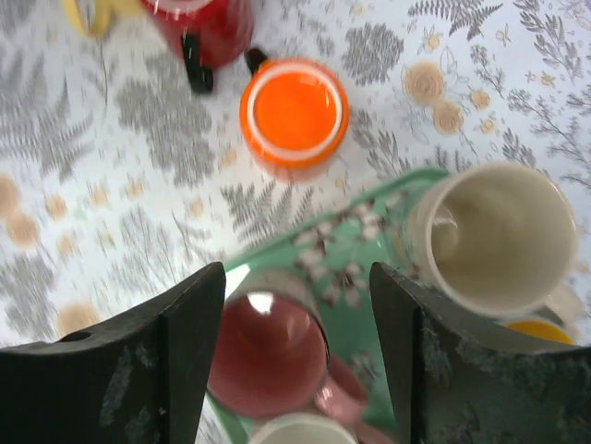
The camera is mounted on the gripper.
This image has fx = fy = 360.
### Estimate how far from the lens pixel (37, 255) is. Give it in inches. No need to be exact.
Somewhere near 14 in.

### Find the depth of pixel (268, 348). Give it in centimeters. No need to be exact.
Pixel (268, 348) sits about 24 cm away.

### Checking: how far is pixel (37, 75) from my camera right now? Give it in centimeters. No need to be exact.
Estimated at 34 cm.

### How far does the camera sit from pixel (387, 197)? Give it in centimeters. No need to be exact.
Maybe 35 cm.

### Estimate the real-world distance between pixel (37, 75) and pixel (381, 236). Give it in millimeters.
~366 mm

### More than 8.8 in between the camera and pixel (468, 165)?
Yes

